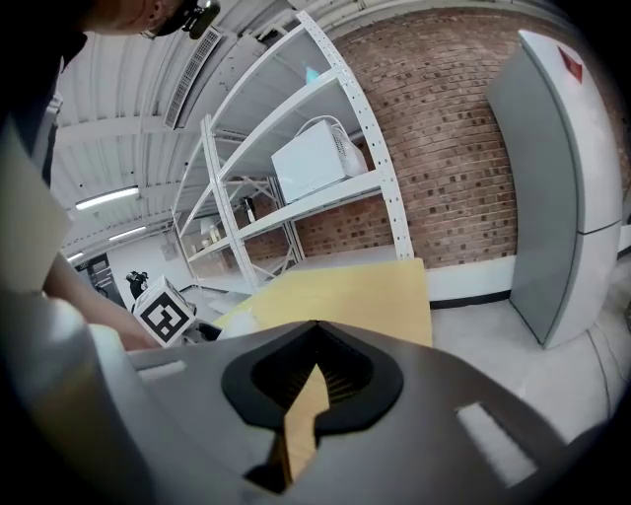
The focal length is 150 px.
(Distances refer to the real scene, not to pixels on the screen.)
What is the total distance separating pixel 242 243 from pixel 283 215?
1.527ft

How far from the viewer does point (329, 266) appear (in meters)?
1.00

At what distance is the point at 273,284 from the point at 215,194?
765mm

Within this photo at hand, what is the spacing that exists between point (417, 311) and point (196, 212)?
173.9 centimetres

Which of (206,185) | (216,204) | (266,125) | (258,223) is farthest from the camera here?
(206,185)

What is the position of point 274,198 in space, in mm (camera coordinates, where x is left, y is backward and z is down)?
(421, -1311, -463)

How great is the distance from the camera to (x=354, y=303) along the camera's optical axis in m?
0.33

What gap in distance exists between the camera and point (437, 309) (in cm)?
91.0

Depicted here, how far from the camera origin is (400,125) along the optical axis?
0.74 m

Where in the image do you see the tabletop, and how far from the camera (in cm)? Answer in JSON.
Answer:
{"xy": [346, 292], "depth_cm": 39.2}

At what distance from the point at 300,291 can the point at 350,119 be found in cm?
91.7

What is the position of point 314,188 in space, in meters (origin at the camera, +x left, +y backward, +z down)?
(0.022, -0.544, -0.228)

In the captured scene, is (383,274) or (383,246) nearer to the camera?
(383,274)

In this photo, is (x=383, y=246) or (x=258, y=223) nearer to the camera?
(x=258, y=223)

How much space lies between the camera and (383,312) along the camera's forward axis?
27.0 centimetres

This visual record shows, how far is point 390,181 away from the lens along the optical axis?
0.39m

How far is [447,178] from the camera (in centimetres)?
72.1

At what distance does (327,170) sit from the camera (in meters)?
0.49
